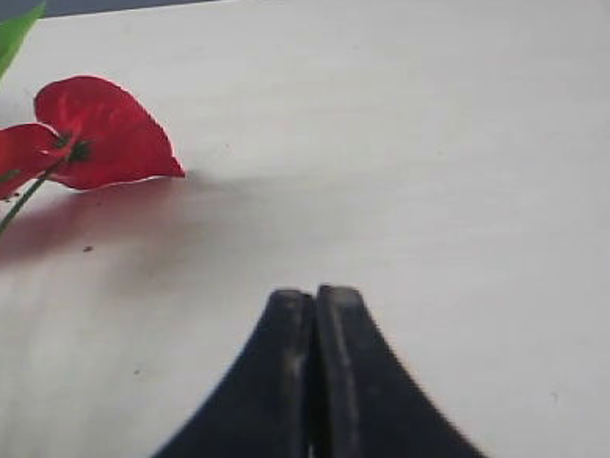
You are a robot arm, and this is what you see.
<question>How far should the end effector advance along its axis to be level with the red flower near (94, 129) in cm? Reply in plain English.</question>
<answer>27.4 centimeters more.</answer>
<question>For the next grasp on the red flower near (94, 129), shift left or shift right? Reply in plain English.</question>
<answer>Left for the red flower near (94, 129).</answer>
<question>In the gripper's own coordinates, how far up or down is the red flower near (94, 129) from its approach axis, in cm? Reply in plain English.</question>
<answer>Go 6.3 centimeters down.</answer>
